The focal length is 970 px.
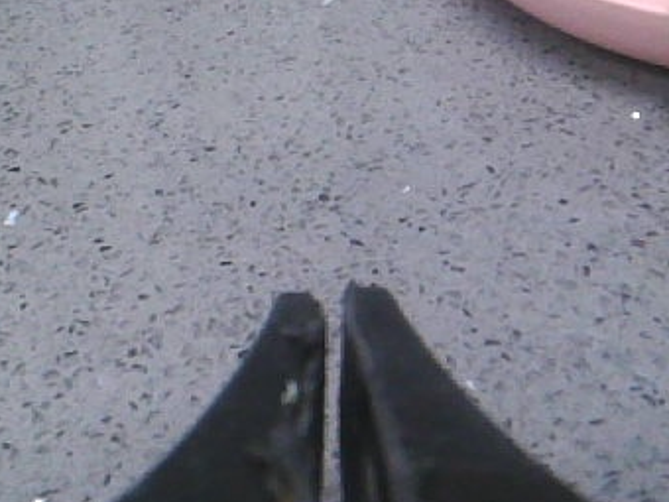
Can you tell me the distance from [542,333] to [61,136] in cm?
12.8

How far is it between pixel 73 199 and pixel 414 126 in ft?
0.272

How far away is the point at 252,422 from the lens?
0.273 ft

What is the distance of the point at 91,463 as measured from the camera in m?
0.167

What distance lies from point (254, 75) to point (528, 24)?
8.1cm

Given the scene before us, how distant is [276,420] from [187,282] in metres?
0.117

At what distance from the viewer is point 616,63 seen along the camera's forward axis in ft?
0.838

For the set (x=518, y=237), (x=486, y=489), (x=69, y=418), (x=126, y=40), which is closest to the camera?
(x=486, y=489)

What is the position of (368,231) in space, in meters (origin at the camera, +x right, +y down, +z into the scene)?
(0.007, -0.004, 0.208)

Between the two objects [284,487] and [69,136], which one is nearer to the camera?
[284,487]

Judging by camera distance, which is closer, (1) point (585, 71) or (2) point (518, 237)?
(2) point (518, 237)

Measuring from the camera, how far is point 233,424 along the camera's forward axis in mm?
83

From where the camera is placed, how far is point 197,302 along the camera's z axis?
194 millimetres

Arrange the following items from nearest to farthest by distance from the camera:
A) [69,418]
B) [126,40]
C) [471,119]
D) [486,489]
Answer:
[486,489] → [69,418] → [471,119] → [126,40]

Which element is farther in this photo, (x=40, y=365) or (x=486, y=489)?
(x=40, y=365)

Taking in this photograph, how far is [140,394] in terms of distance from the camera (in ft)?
0.581

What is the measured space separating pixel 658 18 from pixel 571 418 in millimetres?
102

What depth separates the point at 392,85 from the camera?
252 millimetres

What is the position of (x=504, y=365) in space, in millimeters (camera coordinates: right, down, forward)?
(31, 20, 179)

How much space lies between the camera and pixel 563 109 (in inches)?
9.47

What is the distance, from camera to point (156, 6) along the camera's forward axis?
0.292m

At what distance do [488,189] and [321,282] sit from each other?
0.154ft

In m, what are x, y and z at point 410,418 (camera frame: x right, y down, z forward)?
(0.006, 0.014, 0.084)
